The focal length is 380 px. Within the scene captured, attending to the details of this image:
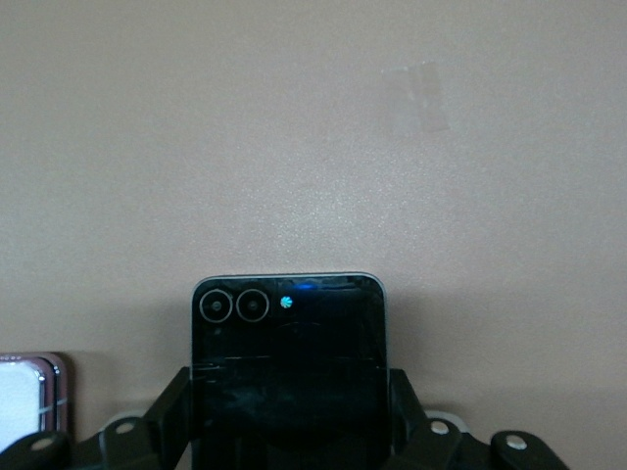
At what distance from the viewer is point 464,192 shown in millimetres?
151

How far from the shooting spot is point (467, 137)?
0.153 m

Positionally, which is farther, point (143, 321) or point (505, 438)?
point (143, 321)

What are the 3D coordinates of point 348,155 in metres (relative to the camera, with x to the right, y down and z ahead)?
(0.013, -0.034, 0.154)

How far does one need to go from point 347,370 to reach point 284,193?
7.2 centimetres

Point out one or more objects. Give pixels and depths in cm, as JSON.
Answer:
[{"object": "lilac phone", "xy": [30, 398], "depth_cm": 13.7}, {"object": "black flip phone", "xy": [287, 362], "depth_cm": 12.9}]

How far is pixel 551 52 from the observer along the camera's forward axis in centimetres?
15.4

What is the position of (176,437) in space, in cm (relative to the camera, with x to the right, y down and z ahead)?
(-4.8, 6.8, 13.0)

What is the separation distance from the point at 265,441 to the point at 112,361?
0.073 meters

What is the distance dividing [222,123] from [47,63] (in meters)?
0.081

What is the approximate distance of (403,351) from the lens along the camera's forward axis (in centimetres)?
14.8

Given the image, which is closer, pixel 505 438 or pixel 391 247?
pixel 505 438

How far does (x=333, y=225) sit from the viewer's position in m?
0.152

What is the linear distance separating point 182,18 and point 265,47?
0.126 ft

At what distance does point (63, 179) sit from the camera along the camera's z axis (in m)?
0.158

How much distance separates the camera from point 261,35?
6.24 inches

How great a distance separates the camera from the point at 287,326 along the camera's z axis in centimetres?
13.0
